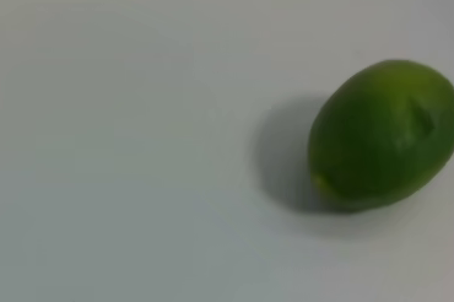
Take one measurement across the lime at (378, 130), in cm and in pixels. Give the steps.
Actual size ~ 6.4 cm
Edge pixels: (337, 89), (428, 181)
Apparent size = sqrt((428 - 337)**2 + (181 - 89)**2) = 129 px
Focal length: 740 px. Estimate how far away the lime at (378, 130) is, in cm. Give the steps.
Depth = focal length * actual size / apparent size = 740 * 6.4 / 129 = 36.7 cm
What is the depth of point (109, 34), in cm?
46.7
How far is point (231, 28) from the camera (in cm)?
47.1
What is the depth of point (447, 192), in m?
0.422
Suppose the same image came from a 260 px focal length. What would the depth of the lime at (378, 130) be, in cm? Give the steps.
Depth = focal length * actual size / apparent size = 260 * 6.4 / 129 = 12.9 cm
